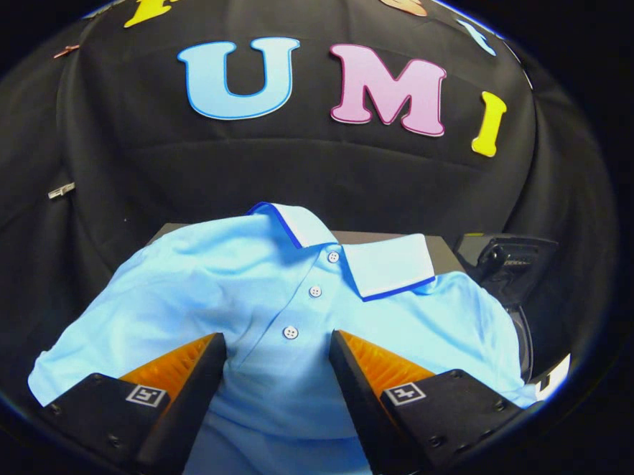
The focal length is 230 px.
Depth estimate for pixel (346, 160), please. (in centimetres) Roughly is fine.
69 centimetres
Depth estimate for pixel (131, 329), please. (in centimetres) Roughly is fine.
12 centimetres
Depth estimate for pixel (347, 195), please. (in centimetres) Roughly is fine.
77 centimetres
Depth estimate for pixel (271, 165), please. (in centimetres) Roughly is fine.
68 centimetres
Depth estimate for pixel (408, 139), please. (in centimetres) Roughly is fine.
65 centimetres
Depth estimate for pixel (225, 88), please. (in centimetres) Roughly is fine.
50 centimetres
